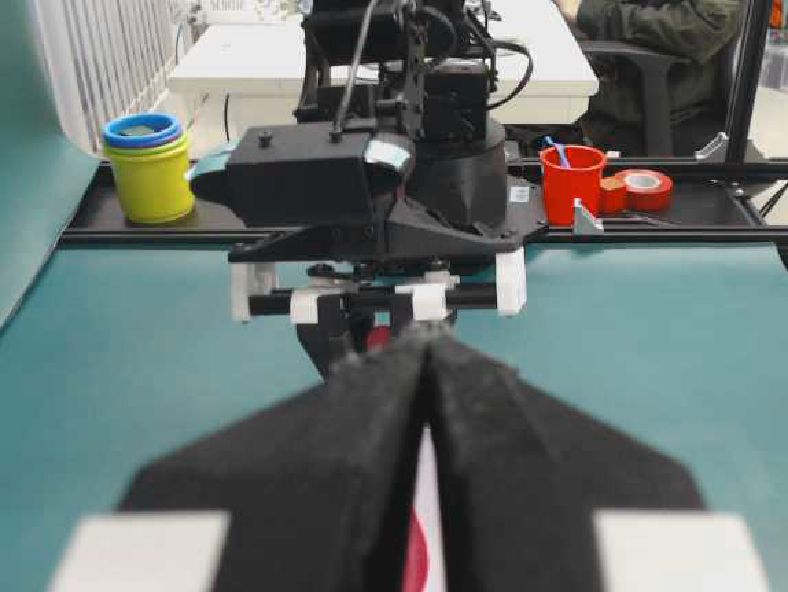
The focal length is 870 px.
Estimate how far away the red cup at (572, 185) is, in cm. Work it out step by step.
True size ≈ 5.6 cm
Opposite edges: (542, 185), (600, 185)
Size in pixels = 600 - 542 = 58 px
Depth = focal length * true size / size in pixels = 870 * 5.6 / 58 = 84.0 cm
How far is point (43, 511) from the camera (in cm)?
52.8
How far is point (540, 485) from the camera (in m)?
0.063
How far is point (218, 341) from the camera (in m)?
0.685
